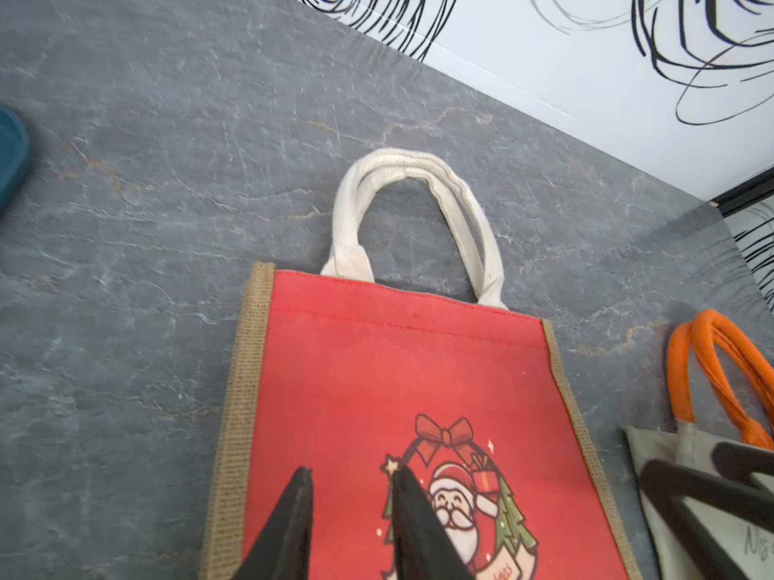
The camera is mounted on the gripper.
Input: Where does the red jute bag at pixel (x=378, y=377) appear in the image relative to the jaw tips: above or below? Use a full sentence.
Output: In the image, the red jute bag at pixel (x=378, y=377) is above the jaw tips.
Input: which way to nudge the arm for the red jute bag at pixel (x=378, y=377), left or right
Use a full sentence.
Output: To bring the tool in line with the red jute bag at pixel (x=378, y=377), nudge it right.
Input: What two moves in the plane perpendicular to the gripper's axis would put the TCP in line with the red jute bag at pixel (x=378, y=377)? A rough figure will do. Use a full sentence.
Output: The sideways and vertical offset from the gripper's axis to the red jute bag at pixel (x=378, y=377) is 2 centimetres to the right and 5 centimetres down.
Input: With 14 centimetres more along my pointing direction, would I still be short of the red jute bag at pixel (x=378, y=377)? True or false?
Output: False
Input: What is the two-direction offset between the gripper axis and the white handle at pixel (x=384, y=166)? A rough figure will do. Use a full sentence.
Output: To line the gripper up with the white handle at pixel (x=384, y=166) in its own frame, it should move 3 centimetres to the right and 5 centimetres up.
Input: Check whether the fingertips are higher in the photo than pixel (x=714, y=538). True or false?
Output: True.
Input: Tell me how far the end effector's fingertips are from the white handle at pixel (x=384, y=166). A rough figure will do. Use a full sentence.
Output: The white handle at pixel (x=384, y=166) sits 24 centimetres from the gripper's fingertips.
